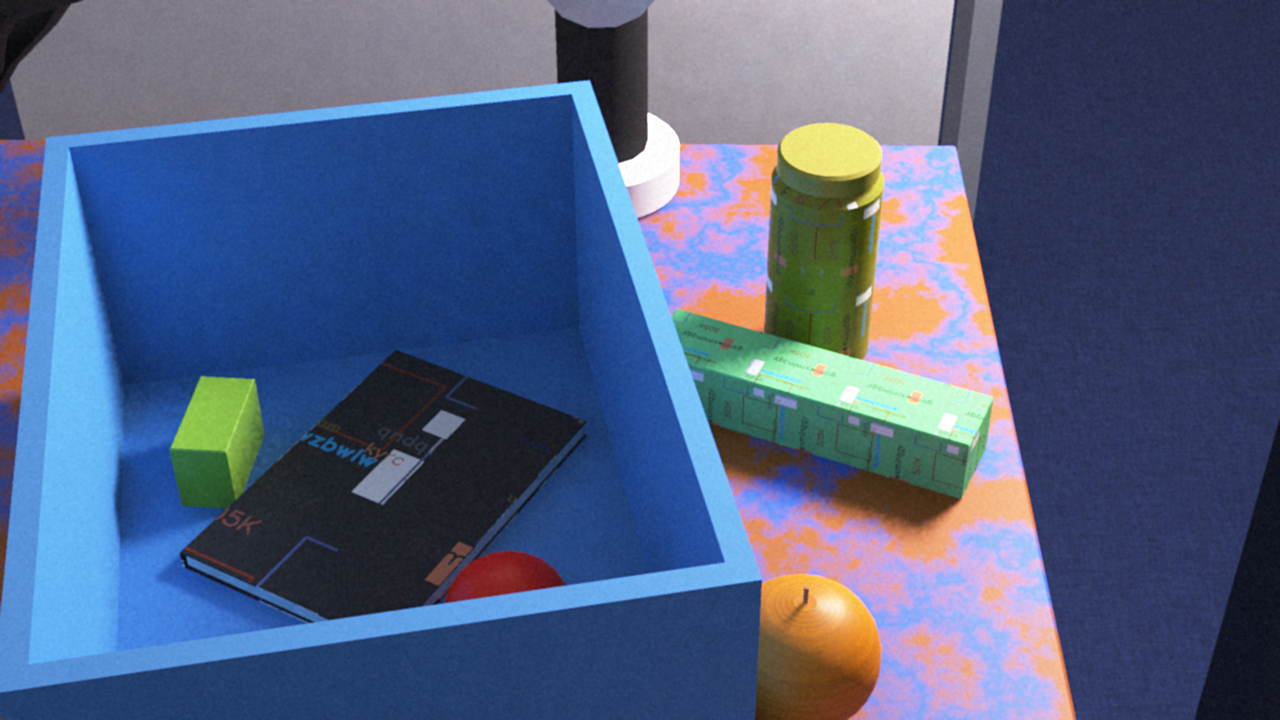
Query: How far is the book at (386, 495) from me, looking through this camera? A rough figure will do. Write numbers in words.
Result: one thousand nine millimetres
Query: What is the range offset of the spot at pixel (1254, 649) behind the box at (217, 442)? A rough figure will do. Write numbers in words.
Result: five hundred thirty-nine millimetres
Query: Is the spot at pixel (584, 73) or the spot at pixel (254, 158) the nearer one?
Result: the spot at pixel (254, 158)
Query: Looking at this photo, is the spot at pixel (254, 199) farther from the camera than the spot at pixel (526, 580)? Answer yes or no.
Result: yes
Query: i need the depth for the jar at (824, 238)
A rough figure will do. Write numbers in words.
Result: one thousand thirty-eight millimetres
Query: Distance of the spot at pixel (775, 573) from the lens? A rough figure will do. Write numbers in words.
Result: nine hundred eighty-two millimetres
